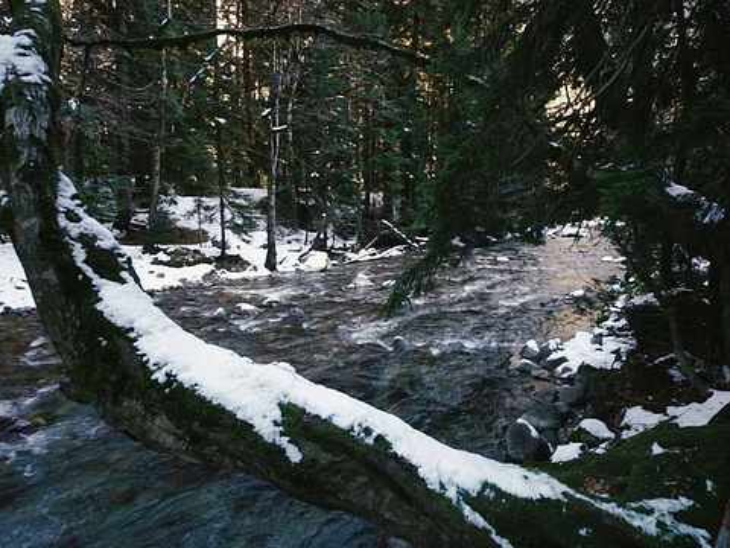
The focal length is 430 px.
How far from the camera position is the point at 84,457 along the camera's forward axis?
5124 mm

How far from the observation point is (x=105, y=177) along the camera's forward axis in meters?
18.4

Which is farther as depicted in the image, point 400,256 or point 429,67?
point 400,256

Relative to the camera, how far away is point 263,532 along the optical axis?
12.7 ft

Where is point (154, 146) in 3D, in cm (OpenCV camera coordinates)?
(-848, -517, 1829)

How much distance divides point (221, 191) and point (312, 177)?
5.51 meters

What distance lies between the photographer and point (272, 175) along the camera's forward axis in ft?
59.1

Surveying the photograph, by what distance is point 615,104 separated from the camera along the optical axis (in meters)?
3.85

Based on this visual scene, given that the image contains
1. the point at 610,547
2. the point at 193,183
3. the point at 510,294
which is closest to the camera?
the point at 610,547

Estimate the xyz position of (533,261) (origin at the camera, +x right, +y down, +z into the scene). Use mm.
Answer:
(6975, -532, 17170)

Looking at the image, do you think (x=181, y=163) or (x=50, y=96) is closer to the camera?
(x=50, y=96)

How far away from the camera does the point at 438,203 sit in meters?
4.44

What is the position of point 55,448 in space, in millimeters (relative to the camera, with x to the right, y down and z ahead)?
(-3569, 2026, 5328)

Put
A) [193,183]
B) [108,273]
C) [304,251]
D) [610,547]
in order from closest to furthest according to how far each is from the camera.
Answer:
[610,547] → [108,273] → [304,251] → [193,183]

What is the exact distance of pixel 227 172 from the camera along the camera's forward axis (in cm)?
2730

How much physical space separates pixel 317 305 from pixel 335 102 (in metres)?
12.3

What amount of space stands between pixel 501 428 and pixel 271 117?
16860 millimetres

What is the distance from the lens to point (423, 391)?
6286 mm

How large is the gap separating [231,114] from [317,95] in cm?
445

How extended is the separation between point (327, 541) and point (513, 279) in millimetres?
11450

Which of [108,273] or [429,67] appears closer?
[108,273]

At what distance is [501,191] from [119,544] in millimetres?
4919

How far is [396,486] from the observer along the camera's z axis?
180 centimetres
